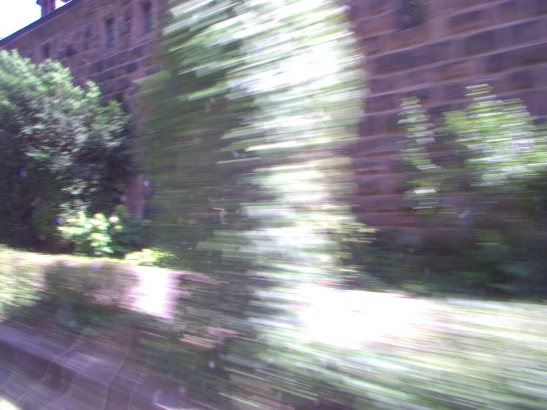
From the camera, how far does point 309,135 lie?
206cm

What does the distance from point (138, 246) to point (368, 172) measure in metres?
7.83

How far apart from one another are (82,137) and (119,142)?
1.07 m

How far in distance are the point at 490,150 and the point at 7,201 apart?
45.7 ft

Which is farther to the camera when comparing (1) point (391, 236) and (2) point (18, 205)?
(2) point (18, 205)

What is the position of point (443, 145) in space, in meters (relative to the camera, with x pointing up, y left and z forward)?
(0.97, -2.86, 5.95)

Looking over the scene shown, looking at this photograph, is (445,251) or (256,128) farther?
(445,251)

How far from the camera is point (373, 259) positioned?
6.26 metres

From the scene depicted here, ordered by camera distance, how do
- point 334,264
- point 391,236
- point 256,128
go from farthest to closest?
point 391,236 > point 334,264 > point 256,128

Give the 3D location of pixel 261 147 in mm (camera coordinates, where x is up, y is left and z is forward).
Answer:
(282, 63, 1805)

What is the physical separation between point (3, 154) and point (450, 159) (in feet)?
38.9

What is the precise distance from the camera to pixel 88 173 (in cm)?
1055

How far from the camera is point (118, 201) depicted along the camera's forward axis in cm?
1244

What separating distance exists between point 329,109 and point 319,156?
354 mm

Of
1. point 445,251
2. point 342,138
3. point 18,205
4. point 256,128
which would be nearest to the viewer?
point 256,128

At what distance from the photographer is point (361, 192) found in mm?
7877

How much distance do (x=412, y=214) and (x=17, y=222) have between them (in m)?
12.4

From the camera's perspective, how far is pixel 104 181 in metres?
11.1

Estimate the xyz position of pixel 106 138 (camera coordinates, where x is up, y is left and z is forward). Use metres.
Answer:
(1.83, 4.80, 10.14)

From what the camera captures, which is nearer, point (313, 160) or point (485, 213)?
point (313, 160)

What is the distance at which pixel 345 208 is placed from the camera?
8.14 m

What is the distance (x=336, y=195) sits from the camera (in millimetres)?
2353

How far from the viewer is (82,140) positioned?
1020 centimetres
